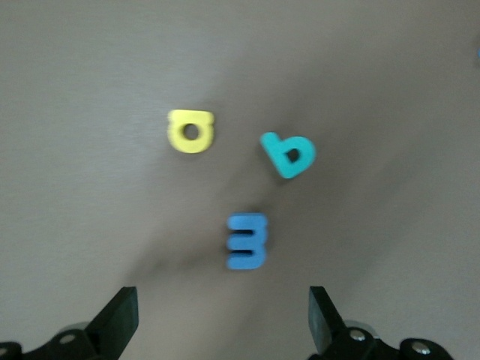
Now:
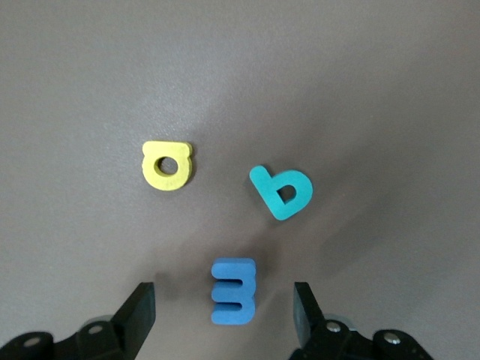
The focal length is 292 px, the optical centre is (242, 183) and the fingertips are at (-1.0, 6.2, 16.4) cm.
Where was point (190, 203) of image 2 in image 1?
[210, 164]
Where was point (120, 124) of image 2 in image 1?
[147, 94]
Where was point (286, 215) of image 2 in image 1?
[292, 174]
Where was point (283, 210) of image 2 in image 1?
[290, 170]
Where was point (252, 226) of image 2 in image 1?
[263, 184]
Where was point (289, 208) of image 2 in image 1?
[295, 168]
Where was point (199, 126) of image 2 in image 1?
[219, 97]
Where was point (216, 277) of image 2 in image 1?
[231, 228]
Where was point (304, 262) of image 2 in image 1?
[306, 214]
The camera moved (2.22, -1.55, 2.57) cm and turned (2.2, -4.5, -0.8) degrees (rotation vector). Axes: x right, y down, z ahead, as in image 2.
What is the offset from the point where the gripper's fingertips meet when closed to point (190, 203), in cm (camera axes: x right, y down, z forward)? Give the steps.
Match in image 1: (210, 164)
Lens distortion: small
With the camera's turn undone = (210, 164) rotated by (-2.2, 4.5, 0.8) degrees = (233, 175)
Shift in x = 233 - 190 = 43 px
Pixels from centre = 233 - 242 = -9 px
Depth = (focal length * move right - pixels from centre * move ahead) / shift = (292 * 2.22 - (-9) * 2.57) / 43 = (648.24 - (-23.13)) / 43 = 671.37 / 43 = 15.6 cm
Right of the camera = (x - centre x) * depth / focal length = (190 - 242) * 15.6 / 292 = -2.8 cm
Down from the camera = (y - centre y) * depth / focal length = (203 - 183) * 15.6 / 292 = 1.1 cm
Offset = (right, down, depth) - fingertips = (-2.8, 1.1, 15.6) - (-1.0, 6.2, 16.4) = (-1.8, -5.1, -0.8) cm
Between the fingers? no
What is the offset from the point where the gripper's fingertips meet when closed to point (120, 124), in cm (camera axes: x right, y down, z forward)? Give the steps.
Match in image 1: (147, 94)
Lens distortion: small
With the camera's turn undone = (147, 94) rotated by (-2.2, 4.5, 0.8) degrees = (174, 107)
Shift in x = 174 - 120 = 54 px
Pixels from centre = 174 - 242 = -68 px
Depth = (focal length * move right - pixels from centre * move ahead) / shift = (292 * 2.22 - (-68) * 2.57) / 54 = (648.24 - (-174.76)) / 54 = 823 / 54 = 15.2 cm
Right of the camera = (x - centre x) * depth / focal length = (120 - 242) * 15.2 / 292 = -6.4 cm
Down from the camera = (y - centre y) * depth / focal length = (124 - 183) * 15.2 / 292 = -3.1 cm
Offset = (right, down, depth) - fingertips = (-6.4, -3.1, 15.2) - (-1.0, 6.2, 16.4) = (-5.4, -9.3, -1.2) cm
Between the fingers? no
